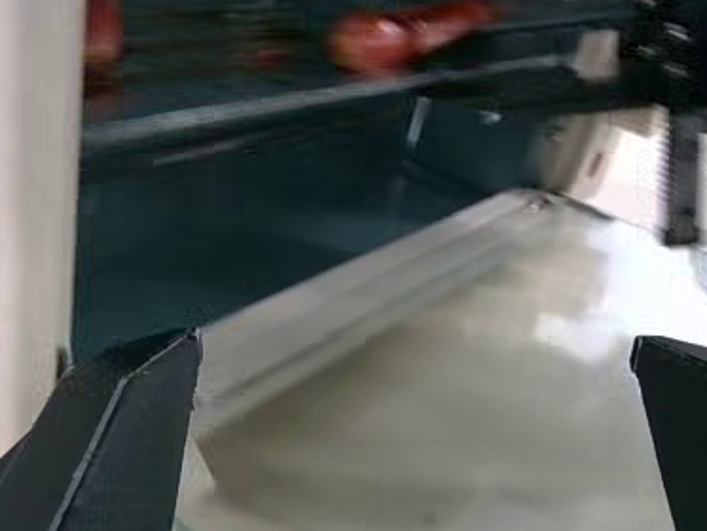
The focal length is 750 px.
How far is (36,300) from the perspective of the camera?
12.9 centimetres

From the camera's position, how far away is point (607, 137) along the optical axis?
0.364 meters

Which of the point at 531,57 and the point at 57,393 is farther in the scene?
the point at 531,57

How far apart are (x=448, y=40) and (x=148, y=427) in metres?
0.192

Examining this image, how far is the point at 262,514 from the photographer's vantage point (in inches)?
7.47

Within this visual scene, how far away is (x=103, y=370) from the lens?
0.261 feet

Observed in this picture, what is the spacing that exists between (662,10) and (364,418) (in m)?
0.147

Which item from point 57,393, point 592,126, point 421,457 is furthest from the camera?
point 592,126

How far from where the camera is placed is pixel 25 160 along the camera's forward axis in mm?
118

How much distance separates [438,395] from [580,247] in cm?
14.6

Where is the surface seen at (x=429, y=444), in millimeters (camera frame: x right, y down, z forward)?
(23, 54, 222)

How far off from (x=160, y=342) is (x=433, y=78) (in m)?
0.172

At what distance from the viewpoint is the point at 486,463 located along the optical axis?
220mm

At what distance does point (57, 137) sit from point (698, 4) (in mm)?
176

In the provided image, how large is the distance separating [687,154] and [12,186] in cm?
18.7

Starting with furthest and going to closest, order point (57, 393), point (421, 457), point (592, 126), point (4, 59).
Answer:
1. point (592, 126)
2. point (421, 457)
3. point (4, 59)
4. point (57, 393)

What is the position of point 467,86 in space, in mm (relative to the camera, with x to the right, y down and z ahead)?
(37, -58, 246)

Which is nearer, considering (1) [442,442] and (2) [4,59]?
(2) [4,59]

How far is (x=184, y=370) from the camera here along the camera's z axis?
9.2cm

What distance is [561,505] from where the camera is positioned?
209 millimetres

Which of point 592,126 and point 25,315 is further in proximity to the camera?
point 592,126

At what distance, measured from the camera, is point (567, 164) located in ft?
1.197

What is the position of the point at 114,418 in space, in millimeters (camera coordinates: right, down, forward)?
(-23, 15, 71)
